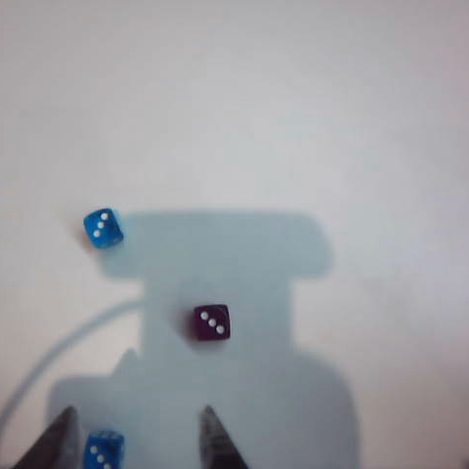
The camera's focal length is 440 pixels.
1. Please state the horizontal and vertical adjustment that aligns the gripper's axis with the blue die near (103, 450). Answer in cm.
To center the blue die near (103, 450) on the tool axis, the gripper moves 1.7 cm to the left and 5.3 cm down.
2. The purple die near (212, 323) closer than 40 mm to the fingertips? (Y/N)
N
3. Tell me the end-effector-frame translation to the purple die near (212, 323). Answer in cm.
It's 1.8 cm to the right, 2.4 cm down and 5.1 cm forward.
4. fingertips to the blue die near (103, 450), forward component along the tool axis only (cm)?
Close to 2.3 cm.
